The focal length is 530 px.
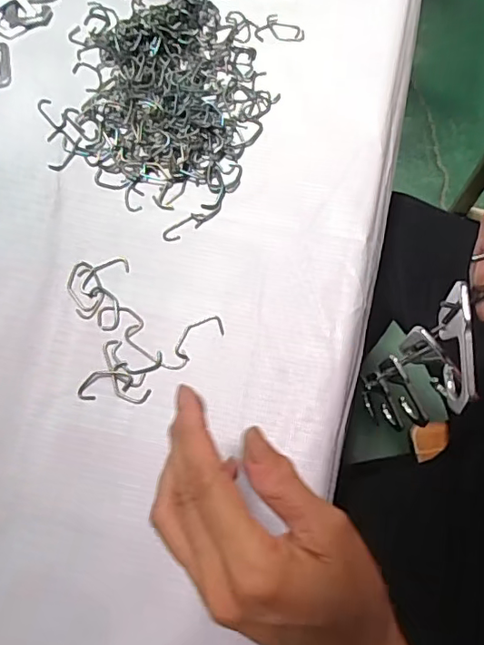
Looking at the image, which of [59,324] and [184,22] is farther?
[184,22]

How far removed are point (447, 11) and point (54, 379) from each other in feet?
5.473

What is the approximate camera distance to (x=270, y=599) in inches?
7.95

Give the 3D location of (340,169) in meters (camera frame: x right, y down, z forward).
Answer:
(0.078, -0.120, 0.405)

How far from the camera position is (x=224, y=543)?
0.205 m

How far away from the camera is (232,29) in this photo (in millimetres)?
454

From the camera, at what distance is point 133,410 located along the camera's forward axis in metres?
0.355

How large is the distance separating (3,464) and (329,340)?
228mm

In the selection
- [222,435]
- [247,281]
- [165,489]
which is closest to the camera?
[165,489]

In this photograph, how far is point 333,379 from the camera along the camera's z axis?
0.351 m

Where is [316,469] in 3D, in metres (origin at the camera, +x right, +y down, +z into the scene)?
(0.047, 0.092, 0.332)

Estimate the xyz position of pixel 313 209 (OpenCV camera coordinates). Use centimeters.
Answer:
(5.5, -8.7, 39.8)

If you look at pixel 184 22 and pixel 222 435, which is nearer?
pixel 222 435

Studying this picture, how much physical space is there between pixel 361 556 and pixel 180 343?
0.623 feet

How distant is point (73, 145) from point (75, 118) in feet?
0.092

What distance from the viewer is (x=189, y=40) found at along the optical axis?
442mm

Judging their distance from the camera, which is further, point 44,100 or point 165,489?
point 44,100

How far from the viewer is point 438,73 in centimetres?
149.3

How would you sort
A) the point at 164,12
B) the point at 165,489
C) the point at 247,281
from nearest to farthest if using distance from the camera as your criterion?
the point at 165,489 < the point at 247,281 < the point at 164,12

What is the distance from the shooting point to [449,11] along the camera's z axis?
4.956ft

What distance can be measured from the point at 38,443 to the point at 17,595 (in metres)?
0.088

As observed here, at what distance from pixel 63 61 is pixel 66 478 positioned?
35.0cm

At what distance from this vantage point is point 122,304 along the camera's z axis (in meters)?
0.381
